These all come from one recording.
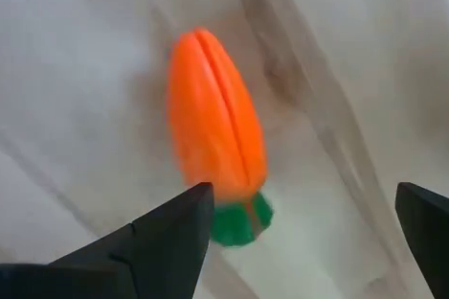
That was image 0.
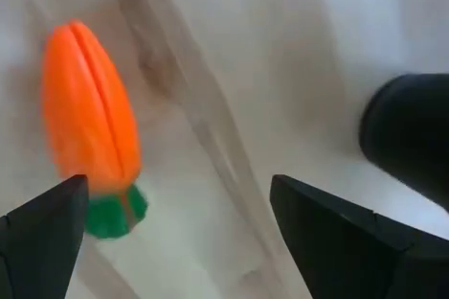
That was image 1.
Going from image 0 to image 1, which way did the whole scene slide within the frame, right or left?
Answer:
Left
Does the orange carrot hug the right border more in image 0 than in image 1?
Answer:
Yes
